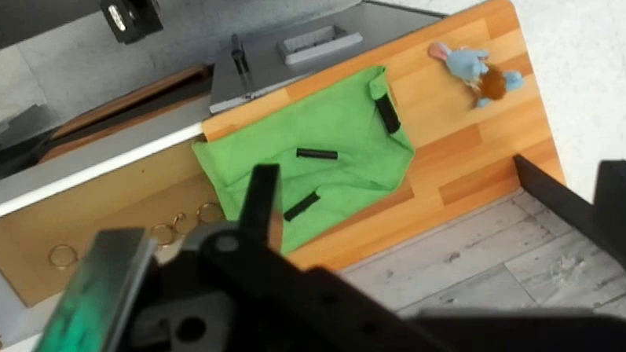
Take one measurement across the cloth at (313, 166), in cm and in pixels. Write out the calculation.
True size ≈ 15.0 cm
Edges: (287, 106), (338, 222)
Size in the image = √((338 - 287)² + (222 - 106)²) = 127 px
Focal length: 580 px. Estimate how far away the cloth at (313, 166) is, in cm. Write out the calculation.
Depth = focal length · true size / size in the image = 580 · 15.0 / 127 = 68.5 cm
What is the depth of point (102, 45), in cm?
117.4
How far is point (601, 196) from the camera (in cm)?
15.8
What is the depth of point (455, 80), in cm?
68.1
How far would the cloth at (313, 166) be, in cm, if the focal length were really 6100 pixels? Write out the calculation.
Depth = focal length · true size / size in the image = 6100 · 15.0 / 127 = 720.5 cm
